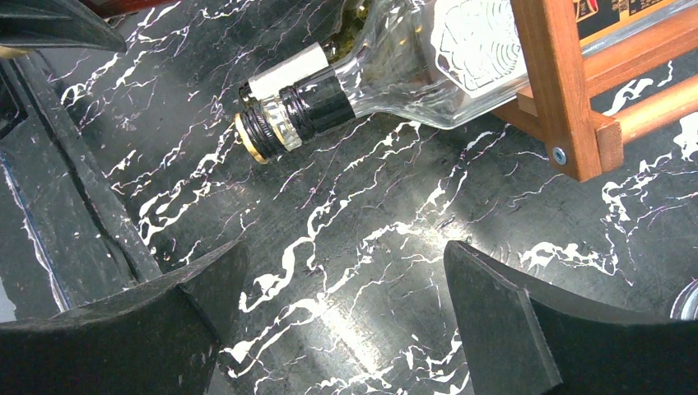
the black cap @ x=329, y=82 fingertip range (inches) = 3.0
